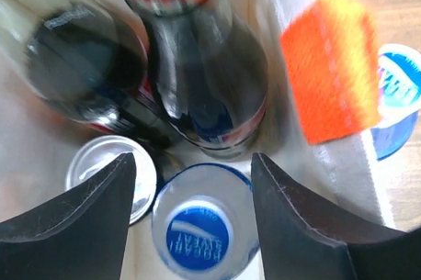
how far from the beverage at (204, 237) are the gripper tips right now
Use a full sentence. From the fingertips, the distance to the beverage at (204, 237) comes to 3.0 cm.
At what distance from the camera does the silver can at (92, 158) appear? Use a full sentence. The camera is separated from the silver can at (92, 158) by 21.2 cm.
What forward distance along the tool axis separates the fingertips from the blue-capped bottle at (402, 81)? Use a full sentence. The blue-capped bottle at (402, 81) lies ahead of the gripper tips, along the gripper axis, by 2.0 cm.
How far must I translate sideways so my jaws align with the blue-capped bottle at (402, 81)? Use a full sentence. Lining my fingers up with the blue-capped bottle at (402, 81) takes a sideways move of 8.4 cm to the right.
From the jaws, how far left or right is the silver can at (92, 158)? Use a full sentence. The off-center distance of the silver can at (92, 158) from the gripper centerline is 6.1 cm to the left.
